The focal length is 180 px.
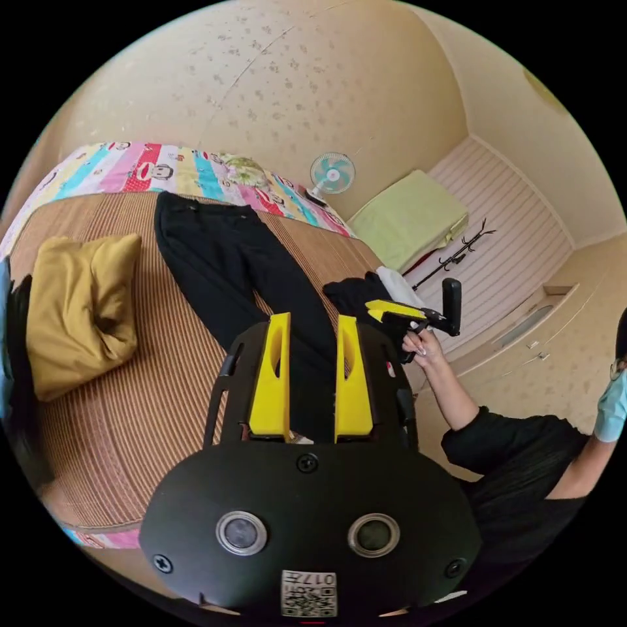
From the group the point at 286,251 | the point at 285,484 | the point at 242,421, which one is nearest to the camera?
the point at 285,484

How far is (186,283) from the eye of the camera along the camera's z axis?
30.2cm

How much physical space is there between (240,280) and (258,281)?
2.37 inches

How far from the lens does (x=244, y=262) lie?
410mm

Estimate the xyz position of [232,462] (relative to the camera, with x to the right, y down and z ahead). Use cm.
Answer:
(-2.7, 4.4, 4.4)

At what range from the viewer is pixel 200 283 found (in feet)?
1.014

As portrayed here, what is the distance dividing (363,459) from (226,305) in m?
0.338

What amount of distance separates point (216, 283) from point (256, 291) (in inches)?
4.21

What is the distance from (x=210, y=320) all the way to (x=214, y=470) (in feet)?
1.041

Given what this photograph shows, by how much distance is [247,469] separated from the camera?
4.3 centimetres

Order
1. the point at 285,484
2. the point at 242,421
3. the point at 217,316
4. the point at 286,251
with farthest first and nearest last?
1. the point at 286,251
2. the point at 217,316
3. the point at 242,421
4. the point at 285,484

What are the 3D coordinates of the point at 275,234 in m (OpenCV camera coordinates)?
(-0.159, -0.319, 0.629)

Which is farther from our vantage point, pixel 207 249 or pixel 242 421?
pixel 207 249

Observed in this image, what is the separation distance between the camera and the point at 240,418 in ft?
0.202

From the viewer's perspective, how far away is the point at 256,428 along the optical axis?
6.0cm

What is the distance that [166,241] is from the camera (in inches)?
11.53

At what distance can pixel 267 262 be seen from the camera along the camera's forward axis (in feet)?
1.483

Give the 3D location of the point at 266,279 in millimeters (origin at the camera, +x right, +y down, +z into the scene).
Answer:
(-128, -103, 437)

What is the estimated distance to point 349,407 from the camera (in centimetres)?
6.9

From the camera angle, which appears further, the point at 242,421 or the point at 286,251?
the point at 286,251

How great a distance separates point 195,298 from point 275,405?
329mm

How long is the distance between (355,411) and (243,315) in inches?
11.98
